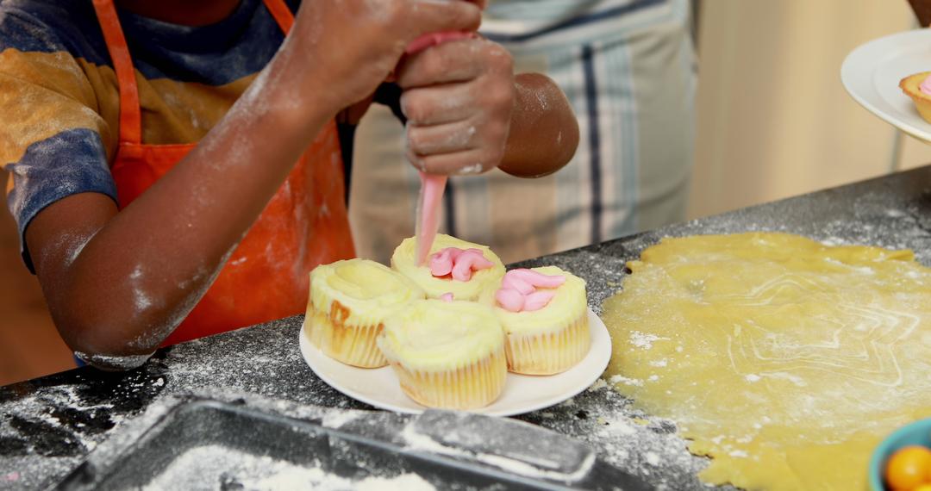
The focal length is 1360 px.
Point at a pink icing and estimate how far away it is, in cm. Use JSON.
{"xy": [458, 264], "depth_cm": 89.9}
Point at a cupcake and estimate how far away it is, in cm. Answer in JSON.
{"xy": [446, 353], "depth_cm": 80.3}
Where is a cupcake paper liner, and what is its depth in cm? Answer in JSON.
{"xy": [456, 383], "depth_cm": 80.5}
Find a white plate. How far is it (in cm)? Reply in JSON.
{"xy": [505, 405], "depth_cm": 82.1}
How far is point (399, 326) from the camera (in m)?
0.83
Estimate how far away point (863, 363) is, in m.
0.89
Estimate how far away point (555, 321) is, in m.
0.84
